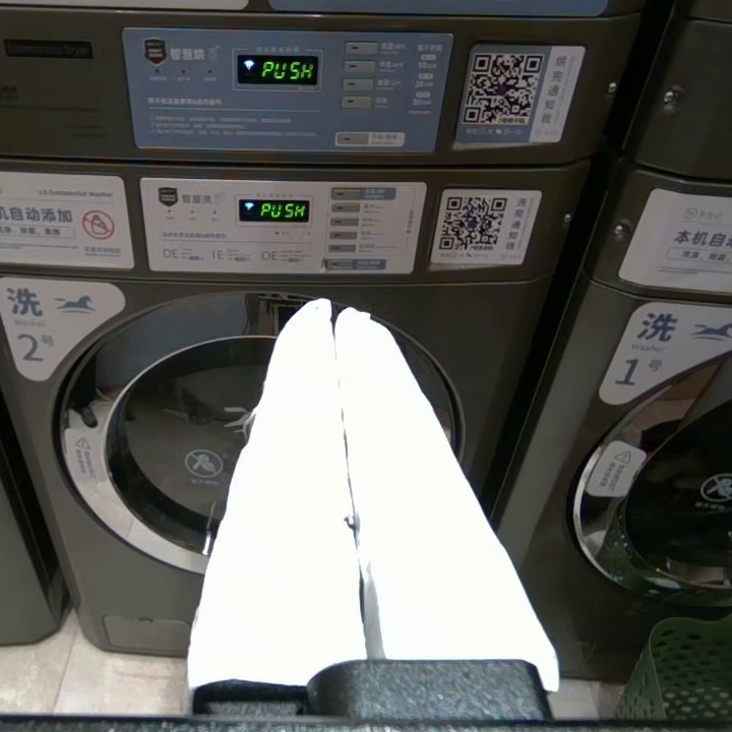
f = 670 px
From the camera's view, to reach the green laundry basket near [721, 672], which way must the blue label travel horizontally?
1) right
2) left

1

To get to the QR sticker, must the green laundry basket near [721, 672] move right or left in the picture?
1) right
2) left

2

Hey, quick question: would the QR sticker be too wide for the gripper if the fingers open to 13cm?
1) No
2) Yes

1

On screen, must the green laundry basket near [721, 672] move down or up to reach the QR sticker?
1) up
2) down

1

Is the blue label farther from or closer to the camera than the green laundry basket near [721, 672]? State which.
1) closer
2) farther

1

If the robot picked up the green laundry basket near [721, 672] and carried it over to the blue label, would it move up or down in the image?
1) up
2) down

1

